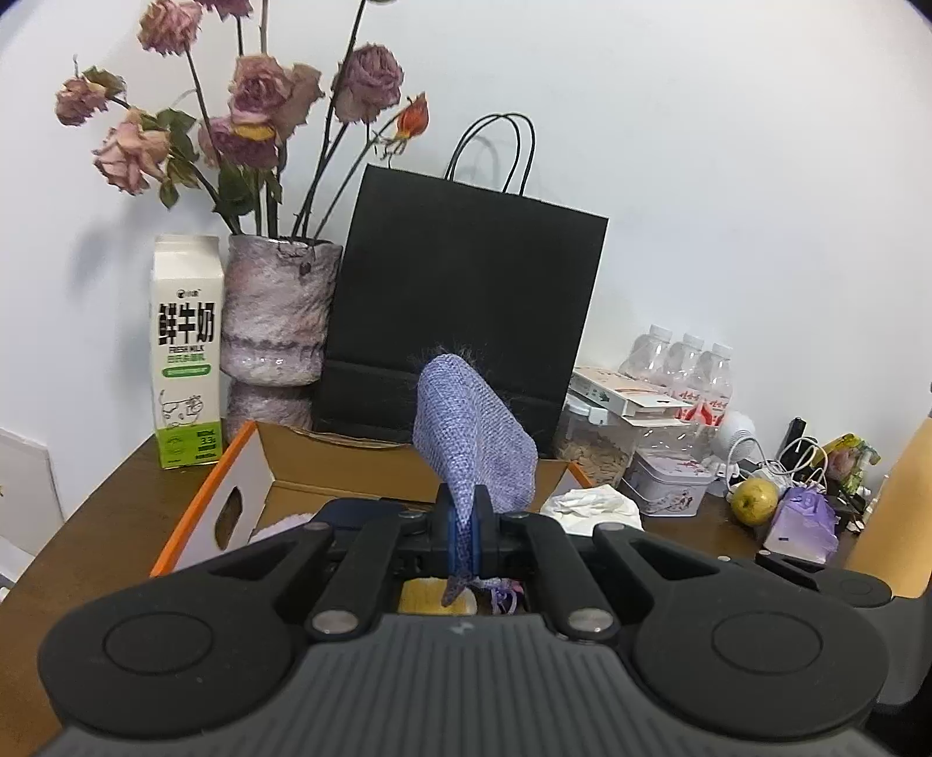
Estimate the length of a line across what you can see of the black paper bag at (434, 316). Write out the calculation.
Actual size ≈ 25.4 cm
Edges: (334, 292), (577, 351)
Size in the image = sqrt((577 - 334)^2 + (351 - 292)^2) = 250 px
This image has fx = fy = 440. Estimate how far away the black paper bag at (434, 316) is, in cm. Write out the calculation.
Depth = focal length * actual size / size in the image = 440 * 25.4 / 250 = 44.7 cm
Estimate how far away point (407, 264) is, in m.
0.412
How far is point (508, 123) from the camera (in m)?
0.469
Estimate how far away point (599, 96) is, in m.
0.463
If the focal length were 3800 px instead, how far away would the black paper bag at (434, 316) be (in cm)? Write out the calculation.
Depth = focal length * actual size / size in the image = 3800 * 25.4 / 250 = 386.1 cm
